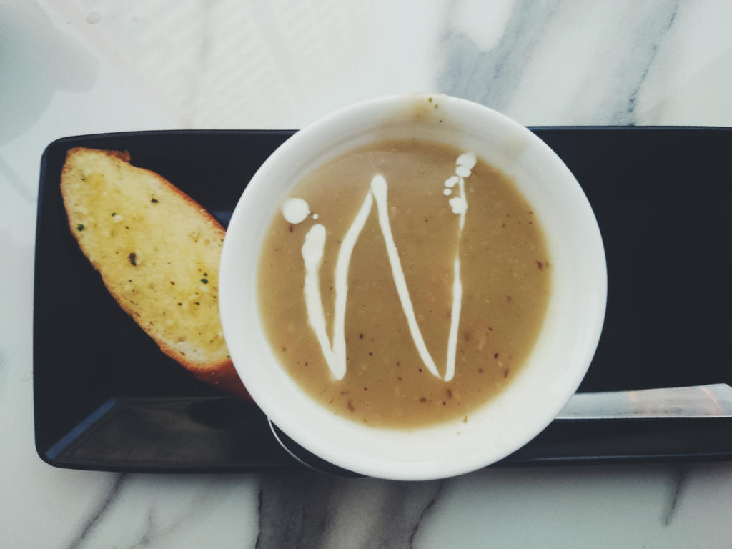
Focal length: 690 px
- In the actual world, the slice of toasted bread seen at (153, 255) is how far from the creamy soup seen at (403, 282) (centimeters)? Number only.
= 9.9
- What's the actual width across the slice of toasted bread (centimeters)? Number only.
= 4.6
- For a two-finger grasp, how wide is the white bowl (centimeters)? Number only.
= 12.0
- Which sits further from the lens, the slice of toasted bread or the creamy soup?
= slice of toasted bread
